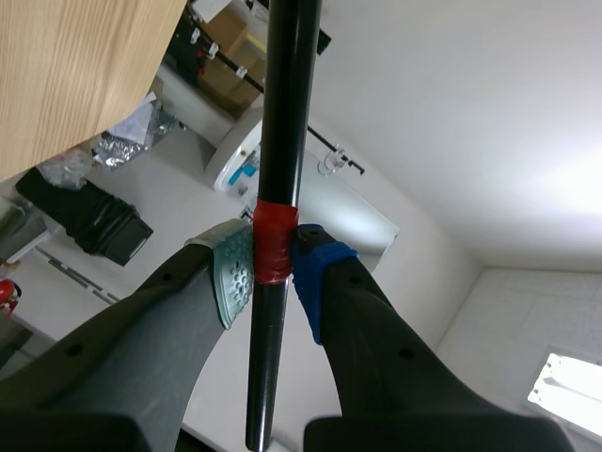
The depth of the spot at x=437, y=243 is 2.7 m.
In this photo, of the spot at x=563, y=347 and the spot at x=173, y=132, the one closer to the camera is the spot at x=563, y=347.
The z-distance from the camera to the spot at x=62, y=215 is 1.8 m.
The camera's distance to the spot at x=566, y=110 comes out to 1.3 m.
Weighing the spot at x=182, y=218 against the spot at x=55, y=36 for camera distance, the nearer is the spot at x=55, y=36.
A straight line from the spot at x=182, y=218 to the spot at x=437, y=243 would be 1.8 m long.
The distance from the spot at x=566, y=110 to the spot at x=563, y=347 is 1.2 m.
